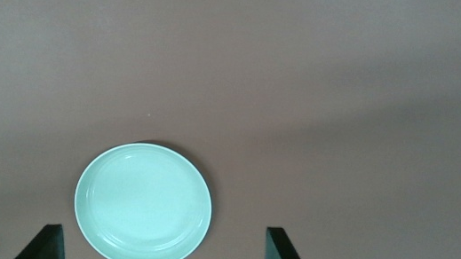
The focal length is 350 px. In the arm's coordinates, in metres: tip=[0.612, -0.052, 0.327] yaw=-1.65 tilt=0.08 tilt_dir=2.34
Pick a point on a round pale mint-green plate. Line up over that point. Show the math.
Round pale mint-green plate: pixel (144, 205)
Spot straight below the gripper: (192, 111)
Gap right in the image: about -0.074 m
Gap up in the image: about -0.142 m
Image right, in the arm's axes = (cos(yaw), sin(yaw)) = (cos(-1.65), sin(-1.65)) = (-0.079, -0.997)
Image up, in the arm's axes = (-sin(yaw), cos(yaw)) = (0.997, -0.079)
Move = gap right * image right + gap up * image up = -0.074 * (-0.079, -0.997) + (-0.142) * (0.997, -0.079) = (-0.136, 0.085) m
Goal = tip + move = (0.612, -0.052) + (-0.136, 0.085) = (0.476, 0.033) m
Length of the move = sqrt((-0.136)^2 + 0.085^2) = 0.160 m
Already lined up (within 0.02 m)? 0.160 >= 0.02, so no
